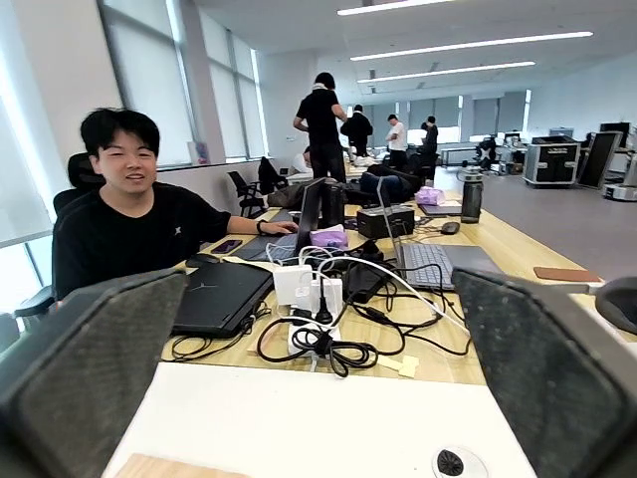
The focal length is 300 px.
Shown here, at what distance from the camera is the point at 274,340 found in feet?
1.812

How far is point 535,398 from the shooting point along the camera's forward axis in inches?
2.44

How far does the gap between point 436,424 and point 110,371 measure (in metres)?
0.394

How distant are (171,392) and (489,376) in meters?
0.468

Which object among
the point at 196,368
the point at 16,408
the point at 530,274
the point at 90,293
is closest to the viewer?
the point at 16,408

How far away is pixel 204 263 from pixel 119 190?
351 millimetres

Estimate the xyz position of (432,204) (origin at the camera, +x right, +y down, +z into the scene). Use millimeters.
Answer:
(613, -278, 1616)

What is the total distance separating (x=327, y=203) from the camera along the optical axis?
110.9 cm

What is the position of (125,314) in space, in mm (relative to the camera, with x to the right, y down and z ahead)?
(-43, 13, 68)

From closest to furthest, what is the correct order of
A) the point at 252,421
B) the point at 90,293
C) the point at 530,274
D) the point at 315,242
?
the point at 90,293 → the point at 252,421 → the point at 530,274 → the point at 315,242

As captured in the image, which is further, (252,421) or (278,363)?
(278,363)

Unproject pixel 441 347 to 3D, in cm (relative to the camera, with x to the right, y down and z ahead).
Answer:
(20.7, 15.2, 50.8)

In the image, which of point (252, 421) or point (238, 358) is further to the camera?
point (238, 358)

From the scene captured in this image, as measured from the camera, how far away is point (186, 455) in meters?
0.342

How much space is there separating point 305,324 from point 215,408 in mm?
194

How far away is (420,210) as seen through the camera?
1.565m

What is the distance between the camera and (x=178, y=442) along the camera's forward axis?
35.8 centimetres

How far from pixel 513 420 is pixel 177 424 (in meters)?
0.422

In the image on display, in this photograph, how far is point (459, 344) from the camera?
0.516m

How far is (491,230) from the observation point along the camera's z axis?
3.815 feet

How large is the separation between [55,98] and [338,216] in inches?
51.05

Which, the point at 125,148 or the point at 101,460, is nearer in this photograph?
the point at 101,460

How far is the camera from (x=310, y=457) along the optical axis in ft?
1.092
